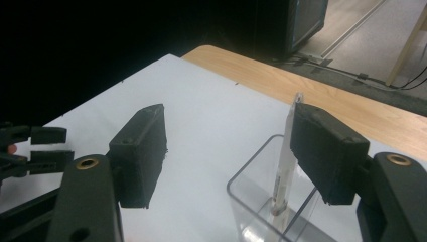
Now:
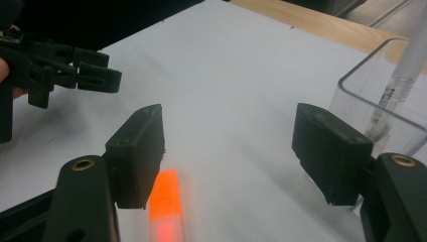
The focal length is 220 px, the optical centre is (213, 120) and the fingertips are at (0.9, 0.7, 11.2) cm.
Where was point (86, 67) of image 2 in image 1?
[37, 154]
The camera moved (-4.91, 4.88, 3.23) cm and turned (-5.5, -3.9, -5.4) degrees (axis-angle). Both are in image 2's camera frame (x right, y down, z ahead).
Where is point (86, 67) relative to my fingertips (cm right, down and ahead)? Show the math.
Same point in image 1: (37, 154)
Lens distortion: small
With the camera's turn undone = (37, 154) rotated by (5.5, 3.9, 5.4) degrees = (60, 116)
Shift in y = 116 - 67 = 49 px
Pixels from centre = 116 - 120 = -4 px
Depth = (focal length × move down - pixels from centre × move ahead) / shift = (220 × 4.88 - (-4) × 3.23) / 49 = (1073.6 - (-12.92)) / 49 = 1086.52 / 49 = 22.2 cm
Right of the camera = (x - centre x) × depth / focal length = (86 - 213) × 22.2 / 220 = -12.8 cm
Down from the camera = (y - centre y) × depth / focal length = (67 - 120) × 22.2 / 220 = -5.3 cm
Offset = (right, down, depth) - fingertips = (-12.8, -5.3, 22.2) - (0.9, 0.7, 11.2) = (-13.7, -6.0, 11.0) cm
Between the fingers? no
